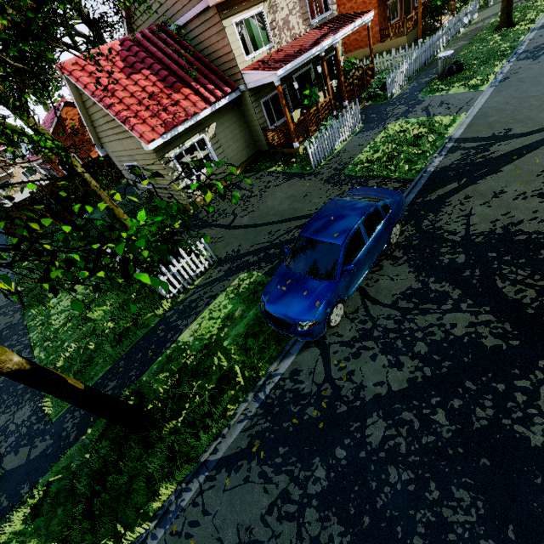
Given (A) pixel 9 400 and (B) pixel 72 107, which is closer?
(A) pixel 9 400

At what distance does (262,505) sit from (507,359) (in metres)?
4.44

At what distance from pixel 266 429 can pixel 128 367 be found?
170 inches

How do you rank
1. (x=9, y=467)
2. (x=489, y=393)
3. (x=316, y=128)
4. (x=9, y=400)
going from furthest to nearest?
(x=316, y=128) > (x=9, y=400) > (x=9, y=467) > (x=489, y=393)

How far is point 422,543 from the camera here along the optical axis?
10.8ft

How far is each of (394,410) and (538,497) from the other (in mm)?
1713

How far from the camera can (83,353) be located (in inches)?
321

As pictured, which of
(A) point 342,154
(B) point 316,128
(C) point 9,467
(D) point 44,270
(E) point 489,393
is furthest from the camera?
(B) point 316,128

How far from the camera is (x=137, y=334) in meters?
7.99

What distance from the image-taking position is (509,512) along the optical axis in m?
3.22

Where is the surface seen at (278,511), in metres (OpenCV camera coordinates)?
(0.09, 3.53, 4.01)

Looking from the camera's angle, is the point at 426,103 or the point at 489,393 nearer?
the point at 489,393

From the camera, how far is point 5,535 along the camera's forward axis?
5145 mm

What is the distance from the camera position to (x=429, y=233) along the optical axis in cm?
680

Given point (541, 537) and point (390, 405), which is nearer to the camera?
point (541, 537)

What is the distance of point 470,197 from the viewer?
7.17 m

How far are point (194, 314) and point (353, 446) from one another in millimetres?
5126

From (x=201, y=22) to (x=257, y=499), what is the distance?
15.9 m

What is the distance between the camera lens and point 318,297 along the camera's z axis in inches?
215

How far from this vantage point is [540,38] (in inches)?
515

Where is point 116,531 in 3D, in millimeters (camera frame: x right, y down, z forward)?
(-2560, 4285, 4488)

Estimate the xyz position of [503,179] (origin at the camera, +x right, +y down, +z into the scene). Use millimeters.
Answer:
(6127, -2440, 7195)

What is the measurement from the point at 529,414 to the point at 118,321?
9827 mm
